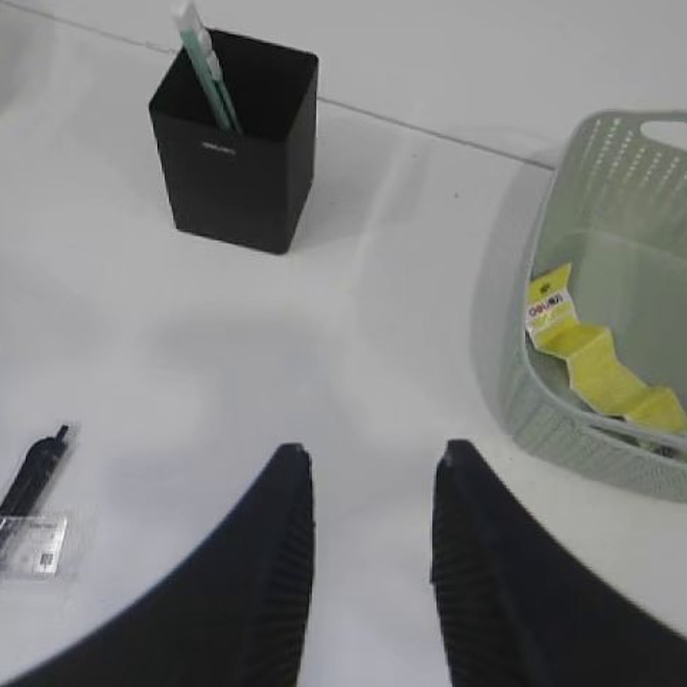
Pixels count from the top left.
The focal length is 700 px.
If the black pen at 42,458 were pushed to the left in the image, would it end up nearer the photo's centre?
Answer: no
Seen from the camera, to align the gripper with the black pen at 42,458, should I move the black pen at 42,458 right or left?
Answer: right
